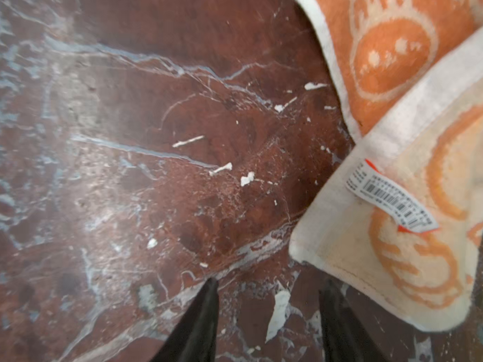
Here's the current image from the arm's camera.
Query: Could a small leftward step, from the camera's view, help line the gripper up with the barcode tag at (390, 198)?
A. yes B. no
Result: B
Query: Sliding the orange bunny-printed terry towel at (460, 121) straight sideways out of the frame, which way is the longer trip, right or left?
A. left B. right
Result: A
